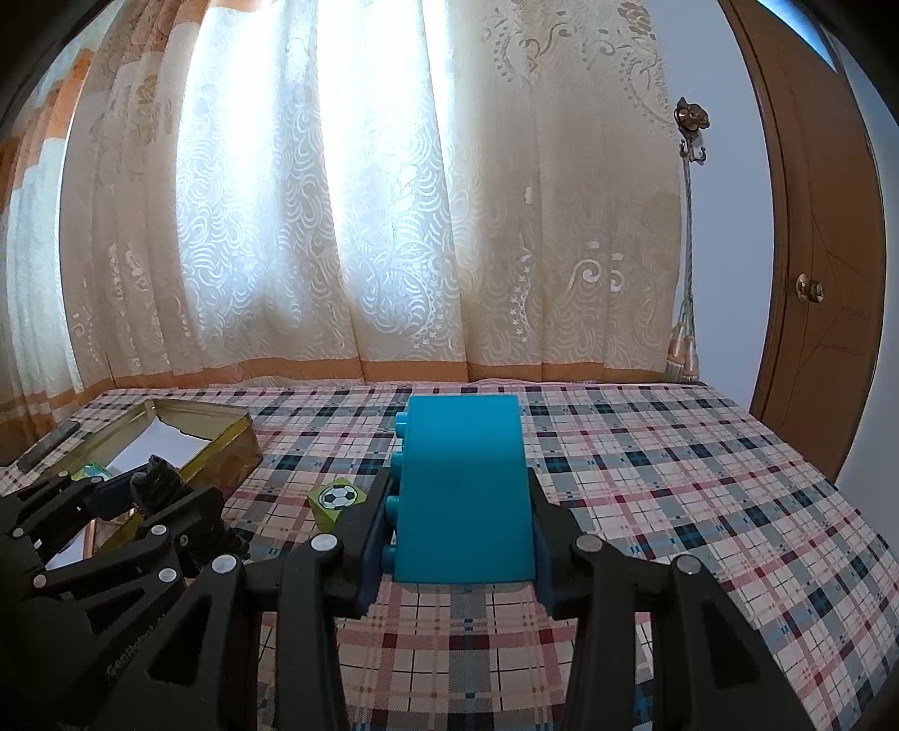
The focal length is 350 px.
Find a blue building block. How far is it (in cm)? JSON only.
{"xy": [463, 514], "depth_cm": 9.0}
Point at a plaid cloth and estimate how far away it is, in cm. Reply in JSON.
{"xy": [666, 470], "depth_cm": 27.3}
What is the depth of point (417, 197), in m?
0.37
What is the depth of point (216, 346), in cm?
45.1
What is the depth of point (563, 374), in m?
0.47
